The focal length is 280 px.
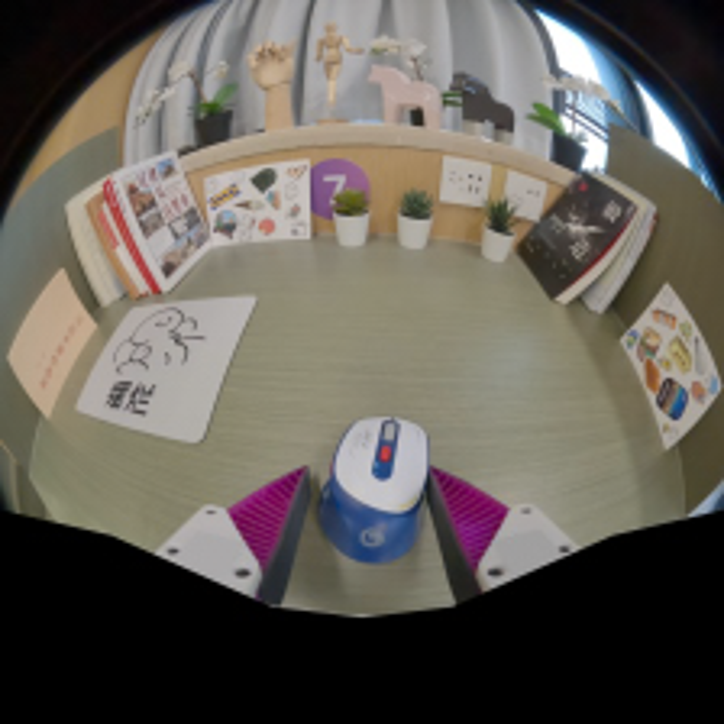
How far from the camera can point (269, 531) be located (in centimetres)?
9.1

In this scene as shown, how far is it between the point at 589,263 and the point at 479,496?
1.315 feet

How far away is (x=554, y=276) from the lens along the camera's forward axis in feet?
1.201

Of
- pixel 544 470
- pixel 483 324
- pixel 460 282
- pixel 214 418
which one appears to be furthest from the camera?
pixel 460 282

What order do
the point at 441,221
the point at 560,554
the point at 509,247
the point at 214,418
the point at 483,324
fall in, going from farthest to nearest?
the point at 441,221 → the point at 509,247 → the point at 483,324 → the point at 214,418 → the point at 560,554

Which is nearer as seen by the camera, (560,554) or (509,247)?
(560,554)

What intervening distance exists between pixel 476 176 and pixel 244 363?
17.99 inches

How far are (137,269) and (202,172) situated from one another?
218mm

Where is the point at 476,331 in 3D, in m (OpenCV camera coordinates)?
(0.133, -0.035, 0.311)

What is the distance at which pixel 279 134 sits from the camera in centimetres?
33.6

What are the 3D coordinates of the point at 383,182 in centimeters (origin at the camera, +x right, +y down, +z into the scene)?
(3.4, -29.9, 40.6)

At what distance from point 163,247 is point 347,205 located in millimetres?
315

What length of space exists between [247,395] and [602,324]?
52.2cm

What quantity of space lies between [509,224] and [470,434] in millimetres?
369

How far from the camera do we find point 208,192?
0.403 m

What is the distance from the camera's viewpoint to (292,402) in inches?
9.69

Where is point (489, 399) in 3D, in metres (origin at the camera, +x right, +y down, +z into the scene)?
(0.121, 0.036, 0.249)

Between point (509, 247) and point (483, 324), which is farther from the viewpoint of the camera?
point (509, 247)

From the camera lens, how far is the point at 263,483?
7.71 inches

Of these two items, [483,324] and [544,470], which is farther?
[483,324]

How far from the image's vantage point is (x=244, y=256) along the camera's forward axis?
1.430 feet

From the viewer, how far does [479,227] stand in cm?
45.1

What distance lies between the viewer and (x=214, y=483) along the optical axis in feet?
0.629
